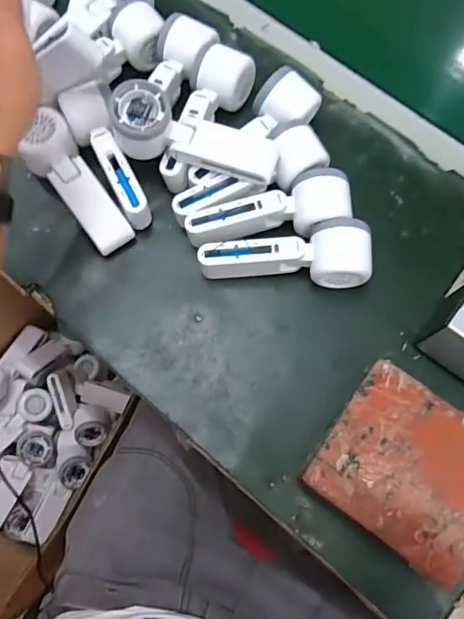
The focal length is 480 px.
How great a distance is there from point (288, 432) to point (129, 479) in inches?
8.39

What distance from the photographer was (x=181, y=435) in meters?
0.46

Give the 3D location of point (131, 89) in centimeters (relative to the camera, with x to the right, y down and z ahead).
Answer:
(-9.6, -20.9, 45.9)

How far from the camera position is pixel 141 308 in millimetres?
491

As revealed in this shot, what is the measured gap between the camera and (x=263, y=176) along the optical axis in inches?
18.62

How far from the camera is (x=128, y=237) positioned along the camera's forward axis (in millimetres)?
503

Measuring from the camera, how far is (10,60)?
1.093 feet

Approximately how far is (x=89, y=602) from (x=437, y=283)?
0.50 m

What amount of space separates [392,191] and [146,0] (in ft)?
1.18

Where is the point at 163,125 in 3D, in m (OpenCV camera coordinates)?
(-0.065, -0.176, 0.462)

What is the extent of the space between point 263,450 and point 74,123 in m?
0.39

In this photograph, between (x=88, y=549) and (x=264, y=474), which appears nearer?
(x=264, y=474)

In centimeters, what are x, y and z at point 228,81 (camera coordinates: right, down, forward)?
(-0.4, -24.2, 51.1)

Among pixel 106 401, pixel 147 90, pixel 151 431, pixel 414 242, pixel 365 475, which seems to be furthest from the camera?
pixel 106 401

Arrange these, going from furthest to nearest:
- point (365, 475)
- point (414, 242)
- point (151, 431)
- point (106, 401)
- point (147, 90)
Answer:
1. point (106, 401)
2. point (151, 431)
3. point (414, 242)
4. point (147, 90)
5. point (365, 475)

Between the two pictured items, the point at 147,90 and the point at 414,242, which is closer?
the point at 147,90

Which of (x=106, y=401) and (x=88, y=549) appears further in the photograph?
(x=106, y=401)

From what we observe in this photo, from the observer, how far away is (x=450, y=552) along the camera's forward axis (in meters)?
0.39

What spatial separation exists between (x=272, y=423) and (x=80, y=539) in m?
0.29

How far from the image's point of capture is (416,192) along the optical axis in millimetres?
530

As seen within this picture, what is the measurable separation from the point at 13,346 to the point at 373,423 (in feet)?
2.38

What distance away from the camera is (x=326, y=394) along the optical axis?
18.57 inches

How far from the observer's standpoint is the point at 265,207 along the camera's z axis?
18.91 inches
